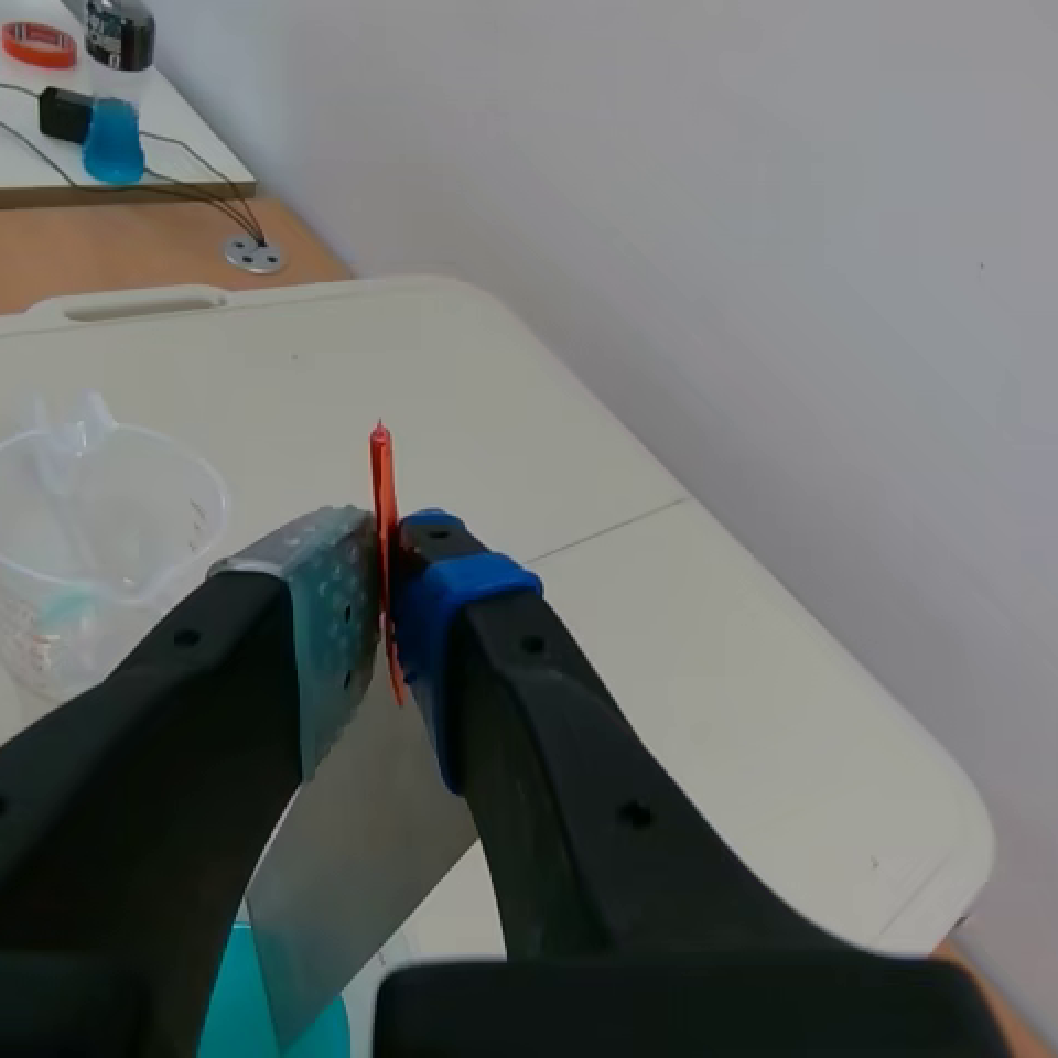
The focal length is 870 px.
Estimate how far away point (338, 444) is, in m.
0.521
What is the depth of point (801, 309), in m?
0.651
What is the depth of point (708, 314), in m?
0.711
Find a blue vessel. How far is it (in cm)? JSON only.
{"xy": [111, 144], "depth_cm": 99.1}
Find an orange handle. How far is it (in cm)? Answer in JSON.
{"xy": [386, 552], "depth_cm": 12.8}
